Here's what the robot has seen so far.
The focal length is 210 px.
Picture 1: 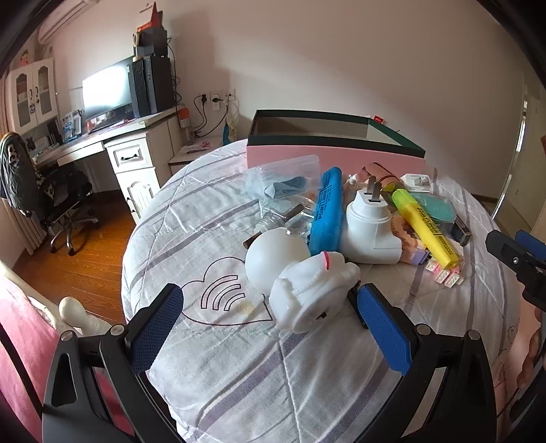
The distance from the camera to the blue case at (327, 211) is 163 millimetres.
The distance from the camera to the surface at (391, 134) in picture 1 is 347 millimetres.
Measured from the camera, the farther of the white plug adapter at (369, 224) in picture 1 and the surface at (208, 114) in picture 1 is the surface at (208, 114) in picture 1.
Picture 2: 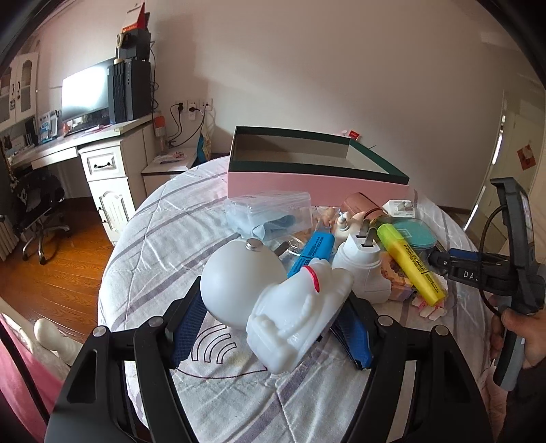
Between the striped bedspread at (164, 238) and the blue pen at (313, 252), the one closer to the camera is the blue pen.
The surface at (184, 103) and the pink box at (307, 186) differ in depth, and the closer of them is the pink box at (307, 186).
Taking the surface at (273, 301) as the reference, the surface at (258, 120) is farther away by 1212 millimetres.
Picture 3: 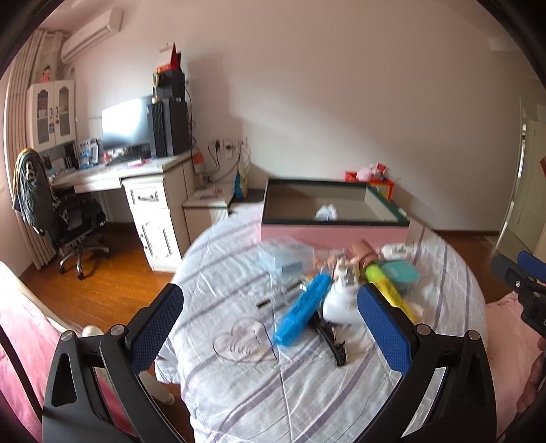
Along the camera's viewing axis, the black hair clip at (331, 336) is 198 millimetres out.
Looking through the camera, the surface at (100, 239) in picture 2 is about 1121 millimetres away.
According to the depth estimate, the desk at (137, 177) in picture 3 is 988 millimetres from the camera.
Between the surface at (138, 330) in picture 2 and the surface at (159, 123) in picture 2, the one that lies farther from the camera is the surface at (159, 123) in picture 2.
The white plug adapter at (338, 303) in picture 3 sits 214 millimetres from the camera.
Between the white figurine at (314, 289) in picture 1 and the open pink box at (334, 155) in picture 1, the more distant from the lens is the open pink box.
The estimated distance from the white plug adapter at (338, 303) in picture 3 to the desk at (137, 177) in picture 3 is 1175 millimetres.
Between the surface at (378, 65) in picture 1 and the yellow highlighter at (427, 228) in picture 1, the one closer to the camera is the yellow highlighter at (427, 228) in picture 1.
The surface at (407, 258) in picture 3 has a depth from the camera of 325 millimetres.
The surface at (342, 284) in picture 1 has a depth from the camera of 105 millimetres.
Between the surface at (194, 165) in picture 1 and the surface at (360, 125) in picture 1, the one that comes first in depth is the surface at (194, 165) in picture 1.
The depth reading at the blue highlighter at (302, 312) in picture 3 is 218 millimetres.
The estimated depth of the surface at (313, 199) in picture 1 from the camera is 198 millimetres.
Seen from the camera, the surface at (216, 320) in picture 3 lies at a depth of 228 millimetres.
